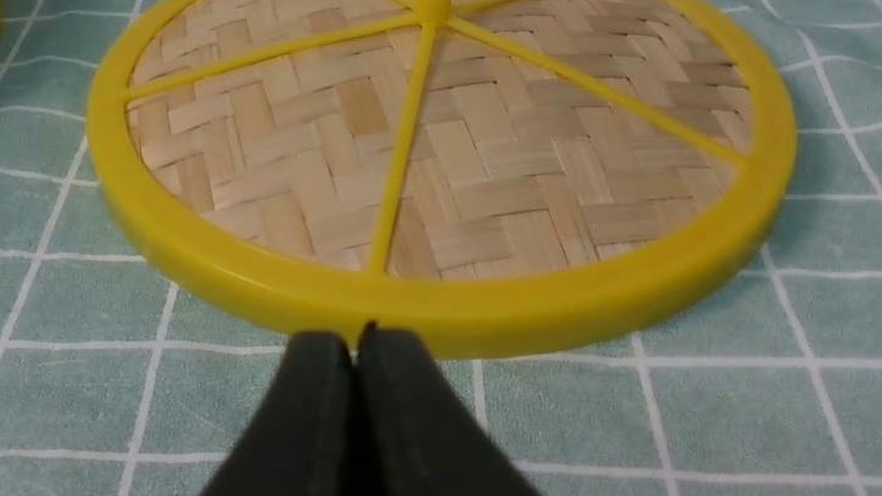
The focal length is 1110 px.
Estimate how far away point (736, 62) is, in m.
0.420
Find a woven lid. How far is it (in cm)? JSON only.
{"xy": [568, 124], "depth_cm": 38.1}
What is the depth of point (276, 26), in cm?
45.0
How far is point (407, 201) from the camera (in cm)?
35.4
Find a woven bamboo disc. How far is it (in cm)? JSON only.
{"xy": [443, 133], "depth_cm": 37.9}
